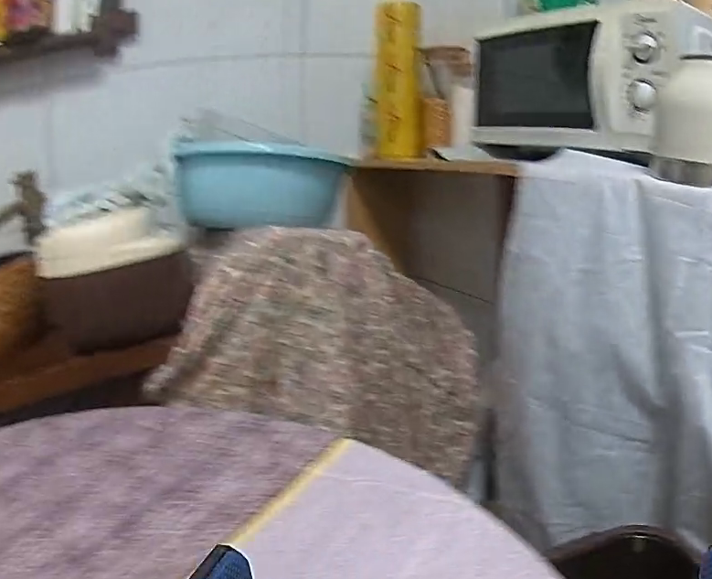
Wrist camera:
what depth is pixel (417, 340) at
Around 1.003 metres
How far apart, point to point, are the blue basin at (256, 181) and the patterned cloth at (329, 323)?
Around 0.261 metres
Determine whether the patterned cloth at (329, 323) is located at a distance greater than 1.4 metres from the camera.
No
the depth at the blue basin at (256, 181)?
Around 0.898 metres
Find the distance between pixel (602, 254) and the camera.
Around 0.653 metres
